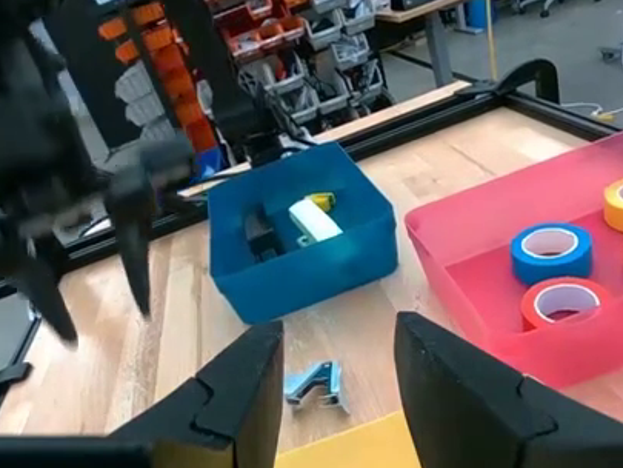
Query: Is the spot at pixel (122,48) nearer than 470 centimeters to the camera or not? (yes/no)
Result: yes
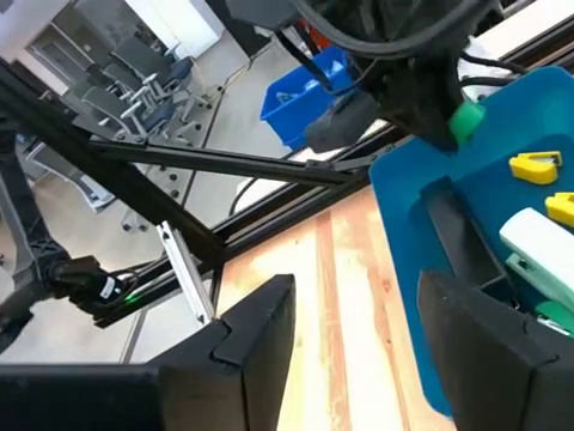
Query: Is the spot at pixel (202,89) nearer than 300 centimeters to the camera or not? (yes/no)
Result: no
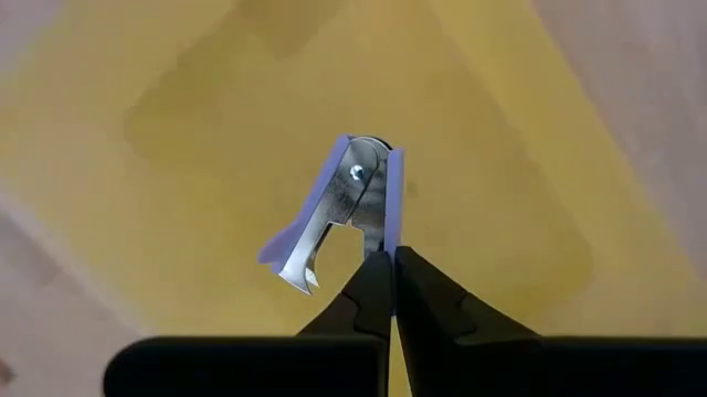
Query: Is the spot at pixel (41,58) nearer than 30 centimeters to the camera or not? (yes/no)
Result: yes
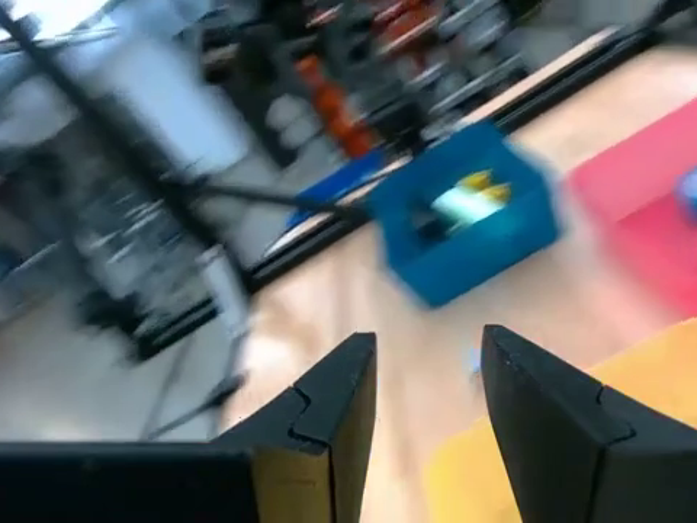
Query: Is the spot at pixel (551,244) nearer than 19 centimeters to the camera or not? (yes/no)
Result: no
